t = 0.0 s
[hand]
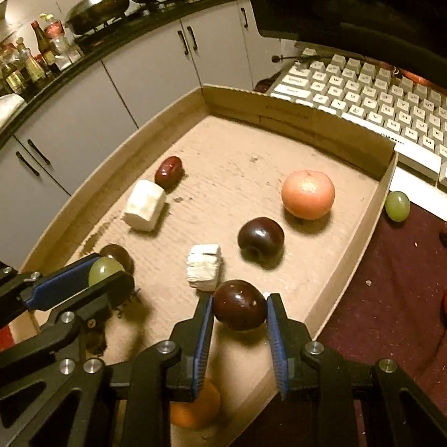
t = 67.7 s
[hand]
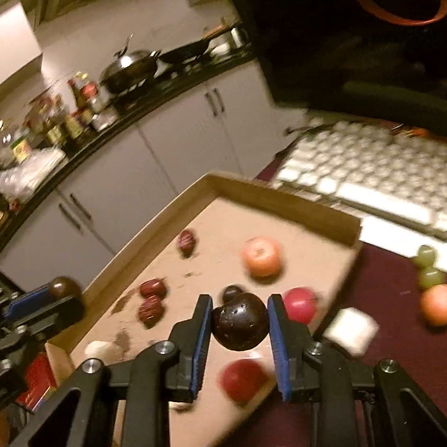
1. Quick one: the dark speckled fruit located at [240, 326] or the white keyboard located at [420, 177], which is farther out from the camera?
The white keyboard is farther.
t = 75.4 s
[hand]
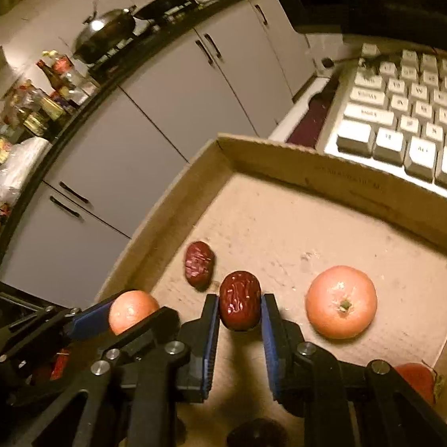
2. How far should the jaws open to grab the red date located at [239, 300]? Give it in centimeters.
Somewhere near 2.0 cm.
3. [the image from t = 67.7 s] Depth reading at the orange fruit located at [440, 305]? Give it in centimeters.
13.2 cm or so.
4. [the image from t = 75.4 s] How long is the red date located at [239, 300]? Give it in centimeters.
I'd say 3.0 cm.
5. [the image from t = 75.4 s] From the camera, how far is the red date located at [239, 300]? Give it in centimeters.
That's 11.4 cm.
